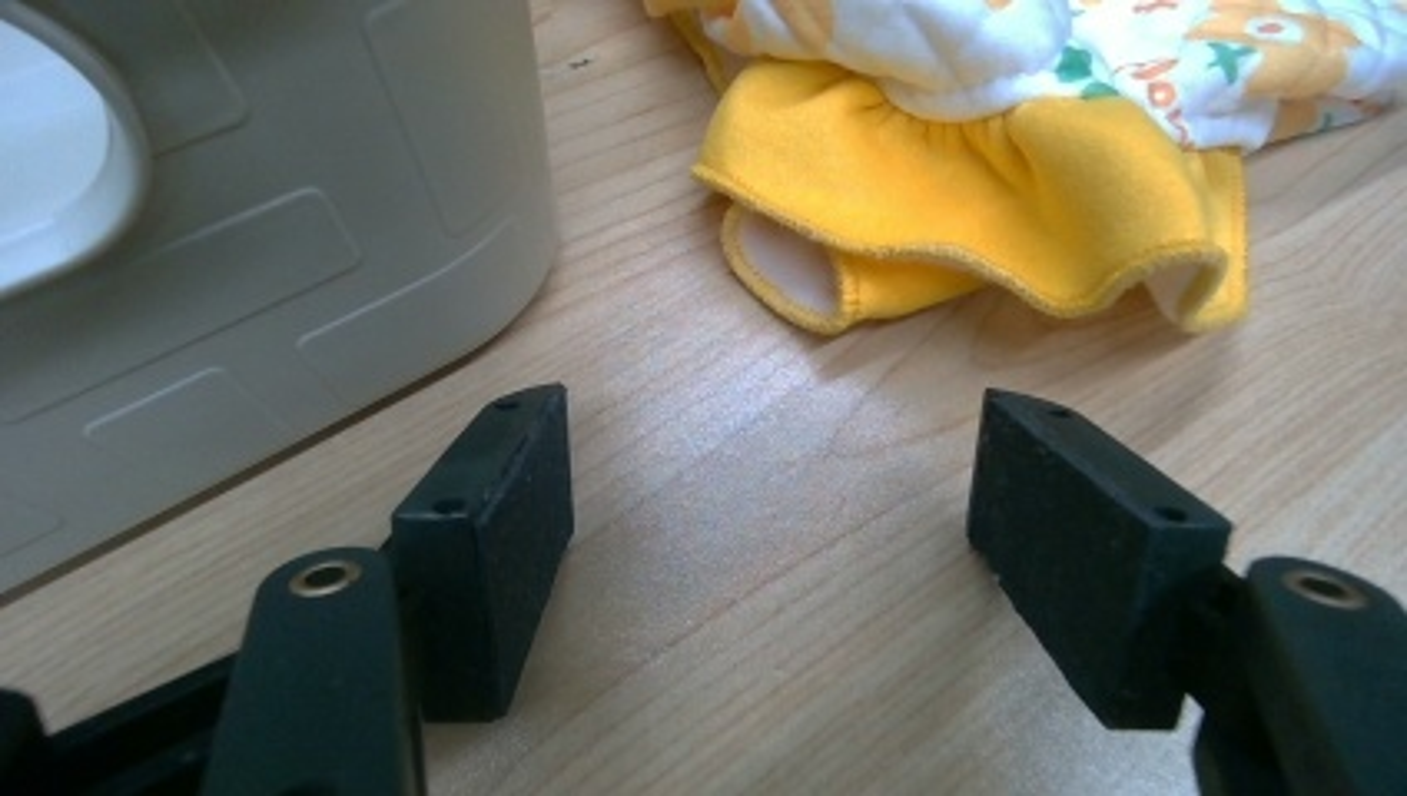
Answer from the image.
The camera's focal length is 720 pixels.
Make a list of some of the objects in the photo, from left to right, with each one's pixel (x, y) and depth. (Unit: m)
1. gray plastic container: [333, 203], 0.082 m
2. yellow floral cloth: [874, 157], 0.120 m

